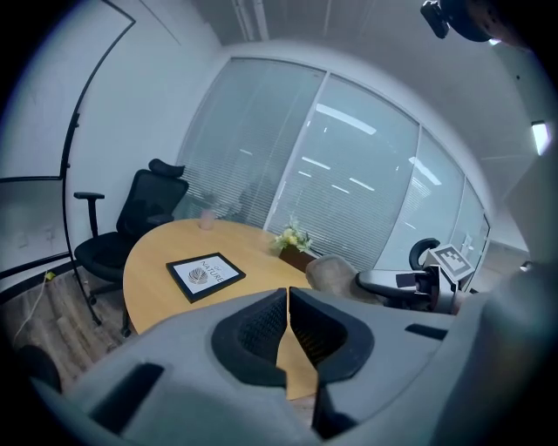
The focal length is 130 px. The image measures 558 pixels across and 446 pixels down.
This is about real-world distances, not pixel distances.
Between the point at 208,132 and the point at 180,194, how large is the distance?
0.61 metres

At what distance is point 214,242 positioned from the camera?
0.55 meters

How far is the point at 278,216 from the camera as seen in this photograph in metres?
1.04

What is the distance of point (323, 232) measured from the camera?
103.6 cm

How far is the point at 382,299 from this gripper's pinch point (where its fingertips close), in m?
0.12

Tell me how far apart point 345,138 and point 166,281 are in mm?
1327

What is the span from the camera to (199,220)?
2.253 feet

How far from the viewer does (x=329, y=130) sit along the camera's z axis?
2.948 ft

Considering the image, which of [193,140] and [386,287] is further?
[193,140]

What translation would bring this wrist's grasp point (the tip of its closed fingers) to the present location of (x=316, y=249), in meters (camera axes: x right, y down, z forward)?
(0.269, 0.165, 0.950)

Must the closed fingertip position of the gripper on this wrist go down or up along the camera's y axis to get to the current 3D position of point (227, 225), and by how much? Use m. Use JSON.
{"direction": "up", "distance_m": 0.041}

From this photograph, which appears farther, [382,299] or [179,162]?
[179,162]

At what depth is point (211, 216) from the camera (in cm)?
62.6

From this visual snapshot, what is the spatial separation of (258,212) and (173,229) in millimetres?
646

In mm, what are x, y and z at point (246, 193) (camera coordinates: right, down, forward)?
(-293, -239, 1032)

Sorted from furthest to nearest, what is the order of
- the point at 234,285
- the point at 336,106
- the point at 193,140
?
the point at 193,140 → the point at 336,106 → the point at 234,285

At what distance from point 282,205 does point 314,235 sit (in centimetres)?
35.2

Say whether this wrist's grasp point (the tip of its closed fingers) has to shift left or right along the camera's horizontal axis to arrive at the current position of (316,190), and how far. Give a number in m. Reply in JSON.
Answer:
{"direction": "right", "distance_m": 0.259}

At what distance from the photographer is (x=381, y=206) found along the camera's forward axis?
973 mm

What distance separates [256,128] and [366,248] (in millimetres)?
1388

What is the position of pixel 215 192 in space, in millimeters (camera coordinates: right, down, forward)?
(-571, -268, 1042)

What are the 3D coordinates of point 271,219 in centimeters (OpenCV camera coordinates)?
(-8.7, -3.3, 104.1)

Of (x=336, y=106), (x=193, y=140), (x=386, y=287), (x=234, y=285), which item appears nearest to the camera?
(x=386, y=287)

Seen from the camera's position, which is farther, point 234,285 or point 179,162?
point 179,162

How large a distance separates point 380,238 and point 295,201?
0.83m

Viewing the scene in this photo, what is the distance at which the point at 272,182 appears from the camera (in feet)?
3.30

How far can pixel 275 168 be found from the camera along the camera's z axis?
987mm
